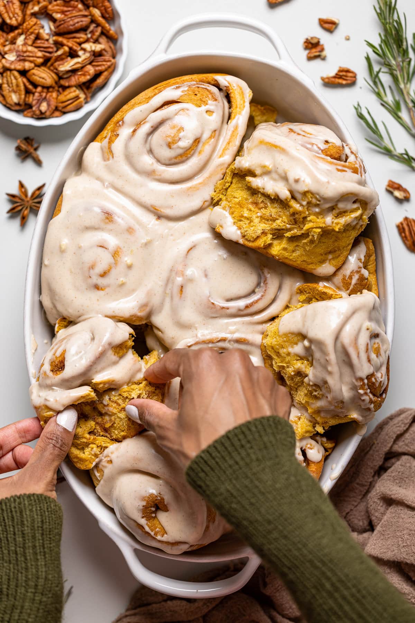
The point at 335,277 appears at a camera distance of 56.2 centimetres.
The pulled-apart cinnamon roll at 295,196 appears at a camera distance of 52.1 centimetres.
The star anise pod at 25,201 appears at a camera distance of 62.6 centimetres.
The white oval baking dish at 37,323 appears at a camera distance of 57.7 centimetres.
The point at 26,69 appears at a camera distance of 61.3 centimetres.
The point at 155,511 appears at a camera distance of 54.8 centimetres.
